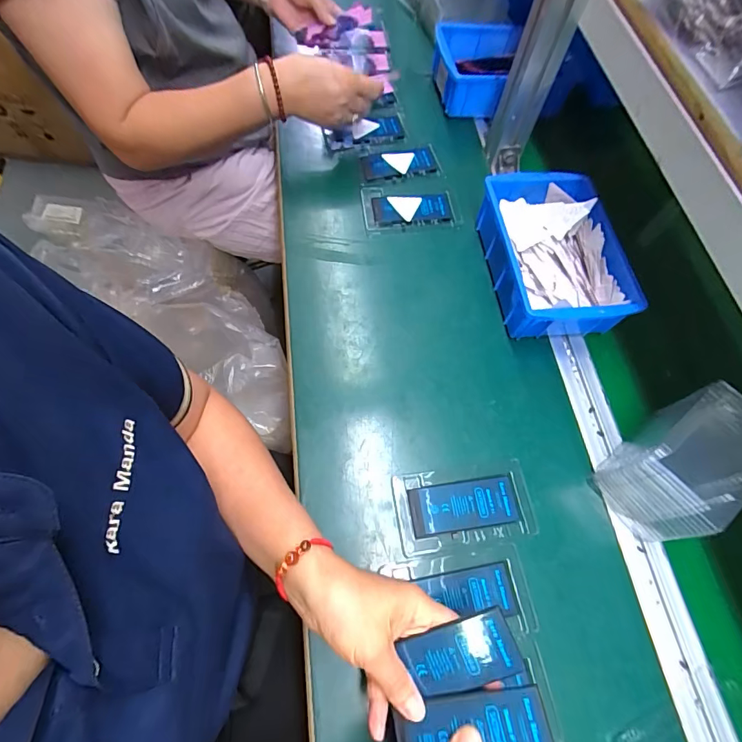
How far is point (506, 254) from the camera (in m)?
0.468
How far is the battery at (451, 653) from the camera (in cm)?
29.6
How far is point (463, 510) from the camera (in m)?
0.399
